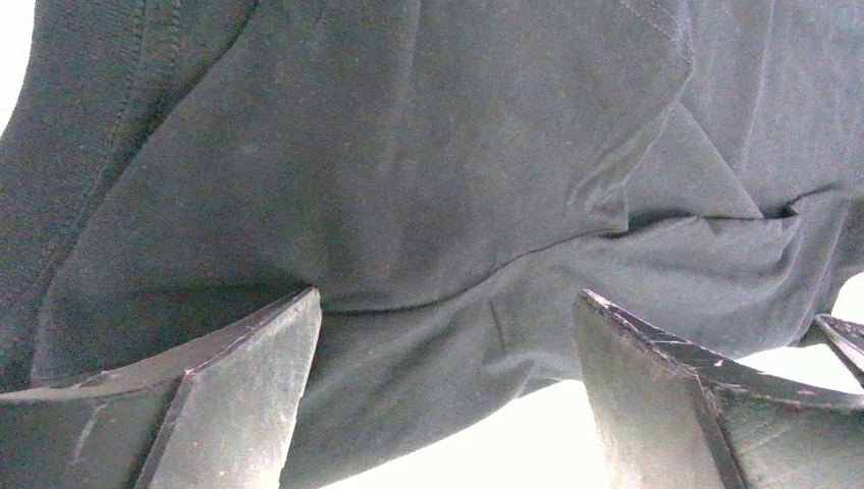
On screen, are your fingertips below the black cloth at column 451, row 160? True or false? True.
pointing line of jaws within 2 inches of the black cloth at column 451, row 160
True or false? true
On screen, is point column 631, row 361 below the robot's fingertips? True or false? True.
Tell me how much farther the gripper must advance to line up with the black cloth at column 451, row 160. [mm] I'd say 42 millimeters.
